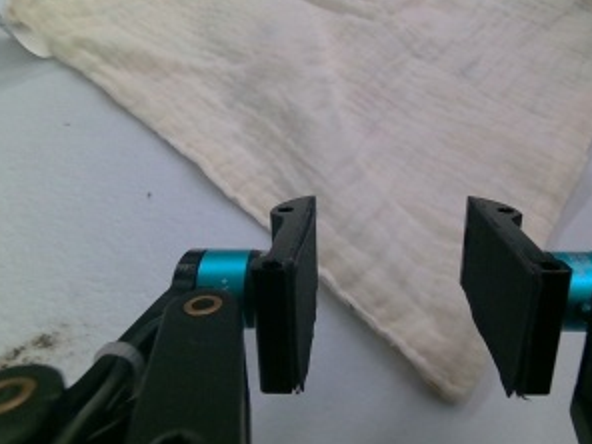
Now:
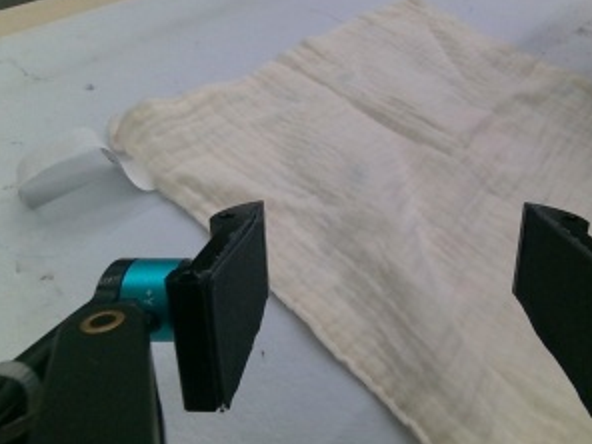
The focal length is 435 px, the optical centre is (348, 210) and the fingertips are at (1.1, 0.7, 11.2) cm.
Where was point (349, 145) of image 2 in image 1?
[263, 11]
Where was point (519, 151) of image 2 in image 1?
[450, 21]
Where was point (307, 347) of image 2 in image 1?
[197, 187]
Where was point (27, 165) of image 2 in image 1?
out of view
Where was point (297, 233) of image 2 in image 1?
[200, 90]
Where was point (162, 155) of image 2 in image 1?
[57, 19]
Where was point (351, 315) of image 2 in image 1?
[247, 158]
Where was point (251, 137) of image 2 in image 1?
[162, 11]
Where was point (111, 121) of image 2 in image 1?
out of view
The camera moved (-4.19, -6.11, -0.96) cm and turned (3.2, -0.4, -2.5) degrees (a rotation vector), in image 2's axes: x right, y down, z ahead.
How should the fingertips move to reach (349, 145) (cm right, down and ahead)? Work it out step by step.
Match in image 1: (263, 11)
Lens distortion: small
Corrected for the turn = (263, 11) rotated by (-3.2, 0.4, 2.5) degrees = (276, 37)
Shift in y = 37 - 145 = -108 px
Pixels from centre = 37 - 210 = -173 px
Depth = (focal length * move down - pixels from centre * move ahead) / shift = (435 * (-6.11) - (-173) * (-0.96)) / (-108) = (-2657.85 - 166.08) / (-108) = -2823.93 / (-108) = 26.1 cm
Right of the camera = (x - centre x) * depth / focal length = (349 - 348) * 26.1 / 435 = 0.1 cm
Down from the camera = (y - centre y) * depth / focal length = (145 - 210) * 26.1 / 435 = -3.9 cm
Offset = (right, down, depth) - fingertips = (0.1, -3.9, 26.1) - (1.1, 0.7, 11.2) = (-1.0, -4.6, 14.9) cm
Is that point where the fingertips would close? no
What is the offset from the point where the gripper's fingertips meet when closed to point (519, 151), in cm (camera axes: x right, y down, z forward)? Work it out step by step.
Match in image 1: (450, 21)
Lens distortion: small
Corrected for the turn = (450, 21) rotated by (-3.2, 0.4, 2.5) degrees = (458, 53)
Shift in y = 53 - 151 = -98 px
Pixels from centre = 53 - 210 = -157 px
Depth = (focal length * move down - pixels from centre * move ahead) / shift = (435 * (-6.11) - (-157) * (-0.96)) / (-98) = (-2657.85 - 150.72) / (-98) = -2808.57 / (-98) = 28.7 cm
Right of the camera = (x - centre x) * depth / focal length = (519 - 348) * 28.7 / 435 = 11.3 cm
Down from the camera = (y - centre y) * depth / focal length = (151 - 210) * 28.7 / 435 = -3.9 cm
Offset = (right, down, depth) - fingertips = (11.3, -3.9, 28.7) - (1.1, 0.7, 11.2) = (10.2, -4.6, 17.5) cm
Is that point where the fingertips would close? no
